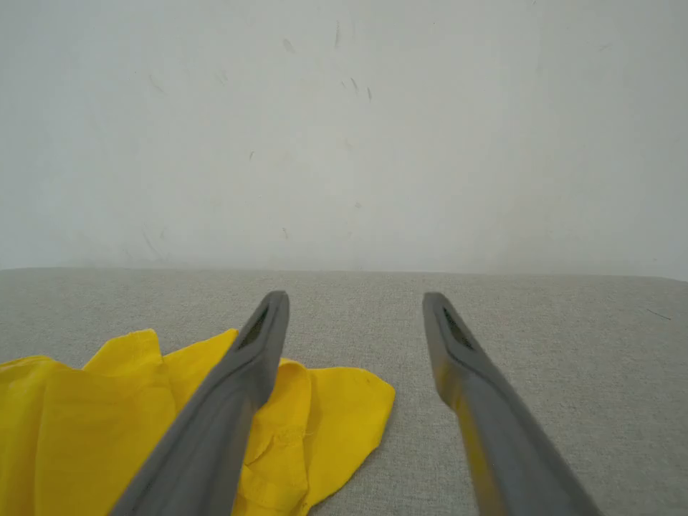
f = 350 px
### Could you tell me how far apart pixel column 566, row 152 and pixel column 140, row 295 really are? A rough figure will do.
56 centimeters.

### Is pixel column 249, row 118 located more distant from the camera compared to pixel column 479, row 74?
Yes.

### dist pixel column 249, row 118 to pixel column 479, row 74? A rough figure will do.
30 centimeters.

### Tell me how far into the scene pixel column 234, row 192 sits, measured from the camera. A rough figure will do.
57 centimeters.

